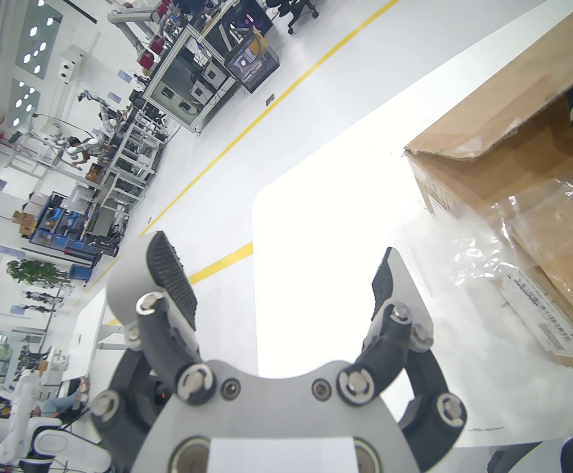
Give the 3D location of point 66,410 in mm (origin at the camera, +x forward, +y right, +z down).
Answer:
(2544, -2873, 2320)

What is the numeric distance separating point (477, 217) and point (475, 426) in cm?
24.9

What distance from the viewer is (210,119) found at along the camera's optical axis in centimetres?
340.4

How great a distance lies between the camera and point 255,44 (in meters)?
2.260

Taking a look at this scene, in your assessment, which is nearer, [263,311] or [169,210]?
[263,311]

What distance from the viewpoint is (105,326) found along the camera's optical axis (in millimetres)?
1407

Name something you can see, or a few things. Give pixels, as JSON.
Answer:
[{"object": "white label", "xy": [536, 308]}]

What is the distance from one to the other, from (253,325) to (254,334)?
6.0 centimetres

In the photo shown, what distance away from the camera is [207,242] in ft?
6.893

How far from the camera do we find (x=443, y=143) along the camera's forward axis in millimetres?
196

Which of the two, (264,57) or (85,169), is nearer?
(264,57)

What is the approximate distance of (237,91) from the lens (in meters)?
3.036

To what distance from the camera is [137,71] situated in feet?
15.594

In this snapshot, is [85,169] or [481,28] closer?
[481,28]

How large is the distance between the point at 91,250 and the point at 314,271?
246.49 inches

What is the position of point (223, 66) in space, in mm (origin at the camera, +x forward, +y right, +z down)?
(2683, -717, -2250)

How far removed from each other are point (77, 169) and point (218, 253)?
5.008 metres

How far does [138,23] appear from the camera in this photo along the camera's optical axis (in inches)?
104.77
